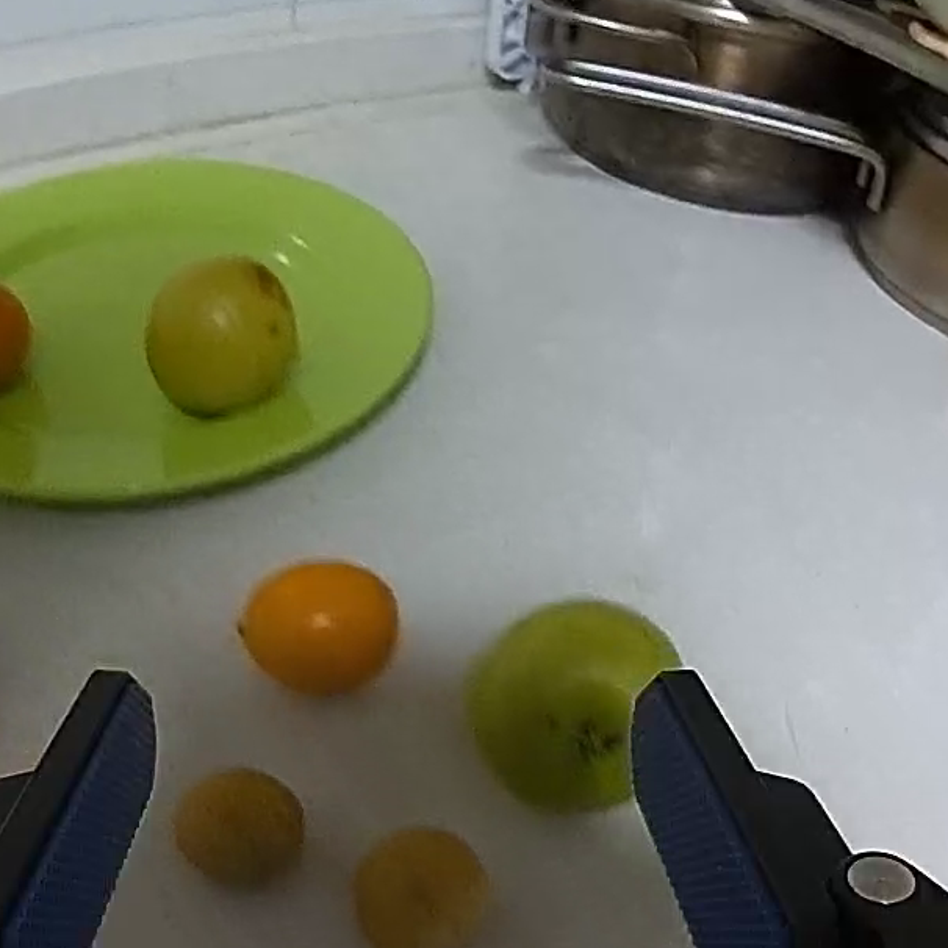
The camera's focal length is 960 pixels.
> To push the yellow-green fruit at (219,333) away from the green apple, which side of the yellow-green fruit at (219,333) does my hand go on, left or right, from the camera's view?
right
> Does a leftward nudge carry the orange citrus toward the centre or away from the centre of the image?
away from the centre
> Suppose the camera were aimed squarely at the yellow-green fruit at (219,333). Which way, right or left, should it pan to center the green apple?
right
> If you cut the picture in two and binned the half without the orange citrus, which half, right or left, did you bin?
right
